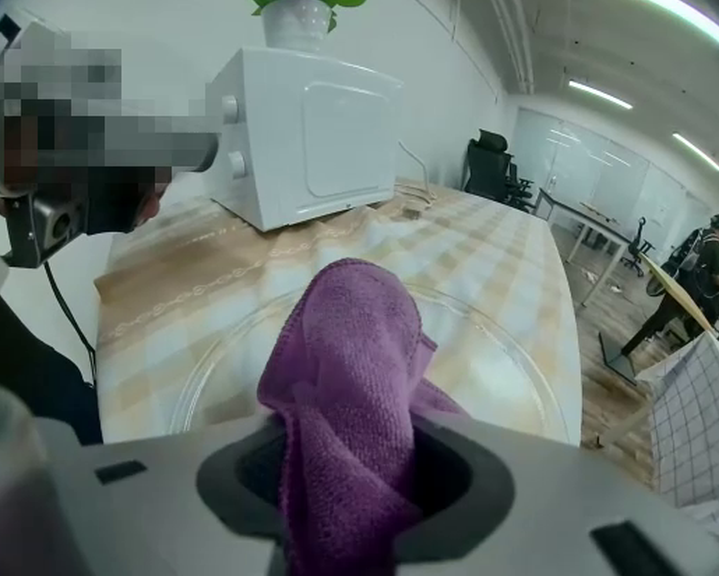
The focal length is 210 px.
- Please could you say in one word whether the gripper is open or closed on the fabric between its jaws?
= Closed
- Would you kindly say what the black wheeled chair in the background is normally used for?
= It is normally used for sitting on, such as at a desk.
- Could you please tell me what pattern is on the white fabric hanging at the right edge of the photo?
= A grid of dark lines
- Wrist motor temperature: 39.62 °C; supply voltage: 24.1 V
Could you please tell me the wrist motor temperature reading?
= 39.62 °C
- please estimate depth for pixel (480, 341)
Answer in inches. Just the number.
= 6.3
